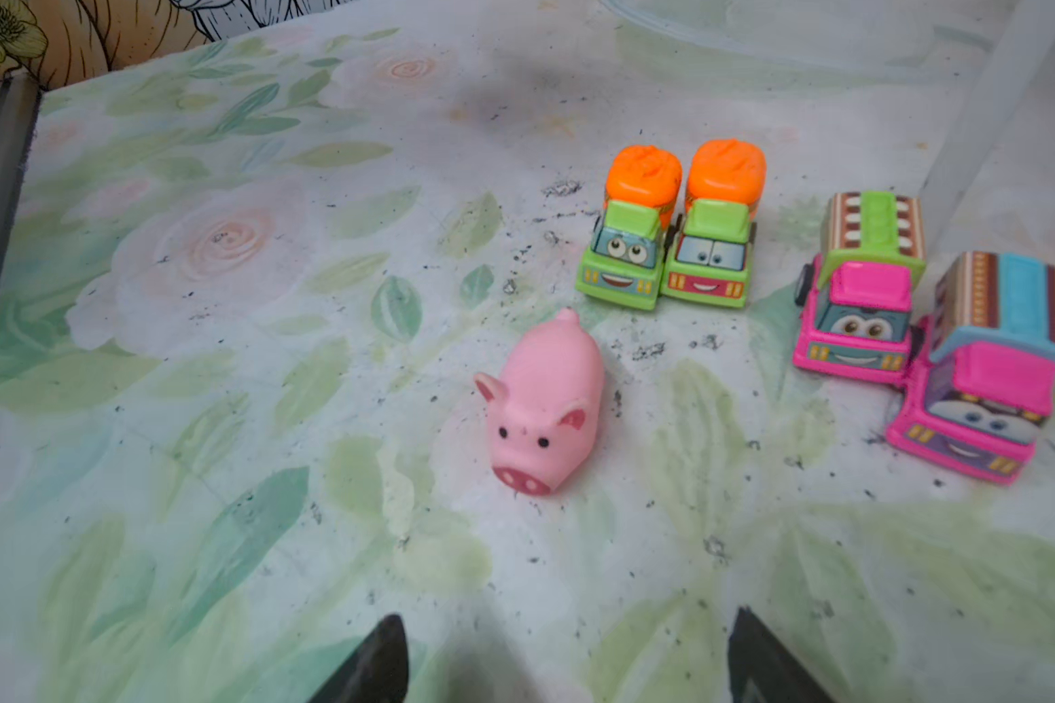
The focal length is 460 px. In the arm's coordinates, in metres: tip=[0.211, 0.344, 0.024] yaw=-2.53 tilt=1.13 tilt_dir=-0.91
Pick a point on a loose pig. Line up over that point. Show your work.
Loose pig: pixel (540, 404)
Where the gripper would land: (571, 655)
Offset right in the image ≈ -0.005 m
Offset up in the image ≈ 0.049 m
Image right, in the arm's axes = (cos(yaw), sin(yaw)) = (cos(-2.53), sin(-2.53)) = (-0.819, -0.574)
Image up, in the arm's axes = (-sin(yaw), cos(yaw)) = (0.574, -0.819)
Move = offset right · image right + offset up · image up = -0.005 · (-0.819, -0.574) + 0.049 · (0.574, -0.819) = (0.032, -0.037) m
New position = tip + move = (0.211, 0.344) + (0.032, -0.037) = (0.243, 0.307) m
Distance to move = √(0.032² + (-0.037)²) = 0.049 m
Lined up already (within 0.02 m)? 0.049 ≥ 0.02, so no
